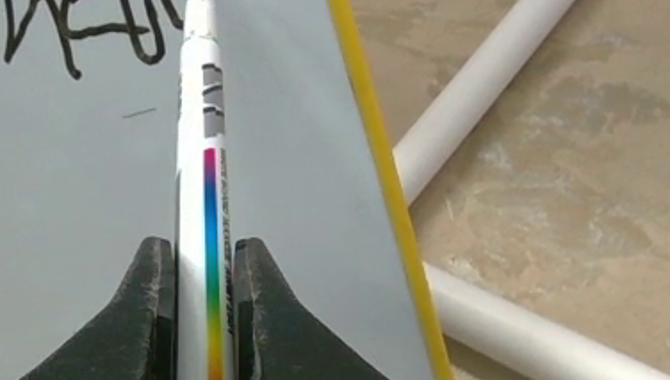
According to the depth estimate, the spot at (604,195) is 39.5cm from the camera.
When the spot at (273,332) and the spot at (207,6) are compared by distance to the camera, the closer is the spot at (273,332).
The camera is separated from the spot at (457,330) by 34.5cm.
